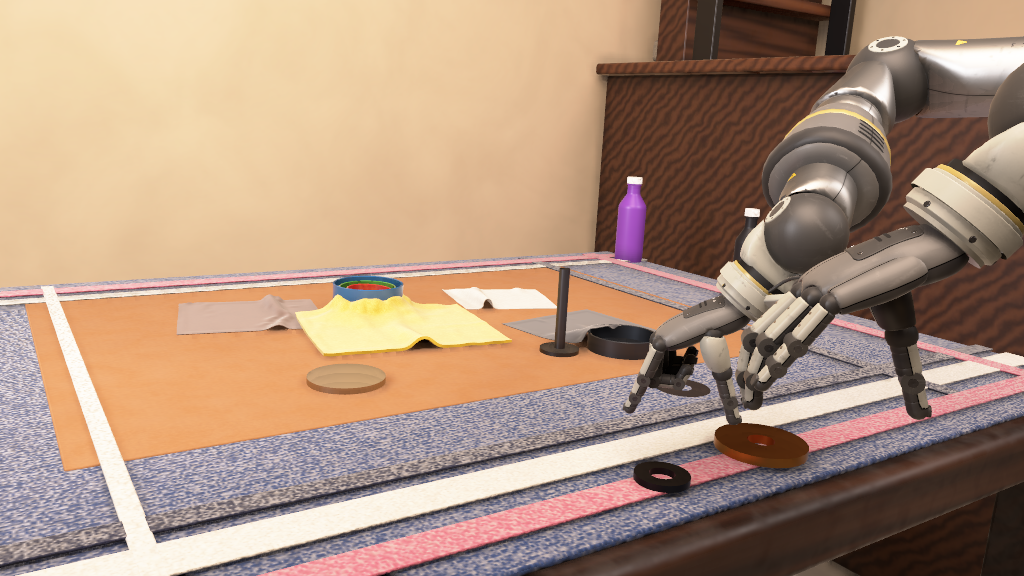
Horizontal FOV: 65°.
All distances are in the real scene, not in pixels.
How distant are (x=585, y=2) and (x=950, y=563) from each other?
185.3 centimetres

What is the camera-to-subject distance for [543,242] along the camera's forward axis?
2.657 m

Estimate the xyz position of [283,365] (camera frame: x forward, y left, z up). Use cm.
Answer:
(108.7, 30.8, -10.5)

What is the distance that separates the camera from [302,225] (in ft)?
7.219

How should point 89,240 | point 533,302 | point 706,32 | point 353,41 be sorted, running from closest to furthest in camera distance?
point 533,302 < point 89,240 < point 353,41 < point 706,32

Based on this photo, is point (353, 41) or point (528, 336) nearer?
point (528, 336)

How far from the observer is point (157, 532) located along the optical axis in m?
0.652

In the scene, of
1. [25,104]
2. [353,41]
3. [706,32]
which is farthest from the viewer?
[706,32]

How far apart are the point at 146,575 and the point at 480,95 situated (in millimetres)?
1997

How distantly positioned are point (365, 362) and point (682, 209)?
1521mm

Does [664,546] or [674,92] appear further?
[674,92]

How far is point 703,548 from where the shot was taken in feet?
2.327

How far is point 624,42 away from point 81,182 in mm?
1685

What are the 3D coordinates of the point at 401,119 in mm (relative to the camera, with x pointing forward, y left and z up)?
(2295, 314, 480)

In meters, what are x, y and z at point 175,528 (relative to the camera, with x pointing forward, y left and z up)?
(0.660, 0.275, -0.197)

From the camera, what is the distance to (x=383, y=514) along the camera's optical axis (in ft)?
2.288

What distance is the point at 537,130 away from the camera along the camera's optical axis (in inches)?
100.55

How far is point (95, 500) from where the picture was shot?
2.312ft

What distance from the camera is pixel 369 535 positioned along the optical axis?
0.672 metres

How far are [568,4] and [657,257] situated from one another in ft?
2.751

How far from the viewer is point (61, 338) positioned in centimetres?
114.2

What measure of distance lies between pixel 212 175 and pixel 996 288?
182.9 centimetres

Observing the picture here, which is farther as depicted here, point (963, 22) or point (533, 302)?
point (963, 22)
